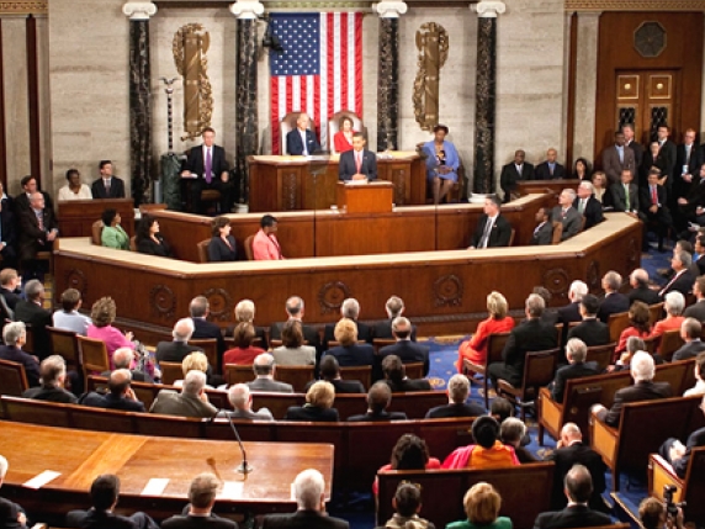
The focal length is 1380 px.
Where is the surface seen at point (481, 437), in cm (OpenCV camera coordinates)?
(70, 93, 743)

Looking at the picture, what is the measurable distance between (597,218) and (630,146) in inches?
119

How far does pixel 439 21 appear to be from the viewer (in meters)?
17.5

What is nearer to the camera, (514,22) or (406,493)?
(406,493)

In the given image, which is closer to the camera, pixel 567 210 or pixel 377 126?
pixel 567 210

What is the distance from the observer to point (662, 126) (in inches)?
719

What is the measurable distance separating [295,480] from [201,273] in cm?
572

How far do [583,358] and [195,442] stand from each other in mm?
2866

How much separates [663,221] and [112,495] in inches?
458

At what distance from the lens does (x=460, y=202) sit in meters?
17.3

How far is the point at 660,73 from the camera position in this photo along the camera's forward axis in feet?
60.1

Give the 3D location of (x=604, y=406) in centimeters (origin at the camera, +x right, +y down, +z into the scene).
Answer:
(167, 94, 903)

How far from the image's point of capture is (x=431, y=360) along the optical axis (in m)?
12.5

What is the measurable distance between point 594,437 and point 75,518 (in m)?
3.66

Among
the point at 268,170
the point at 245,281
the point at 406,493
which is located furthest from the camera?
the point at 268,170

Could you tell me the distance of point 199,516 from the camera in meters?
6.46

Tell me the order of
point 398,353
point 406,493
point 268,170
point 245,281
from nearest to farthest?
1. point 406,493
2. point 398,353
3. point 245,281
4. point 268,170

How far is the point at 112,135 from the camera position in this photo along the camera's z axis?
16.6 meters

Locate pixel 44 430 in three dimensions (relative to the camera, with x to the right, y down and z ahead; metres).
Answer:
(-1.74, 0.94, 7.94)

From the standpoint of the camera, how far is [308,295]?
1288cm

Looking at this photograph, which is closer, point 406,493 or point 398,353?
point 406,493

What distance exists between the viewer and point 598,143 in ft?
59.5

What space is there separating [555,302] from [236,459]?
22.4ft
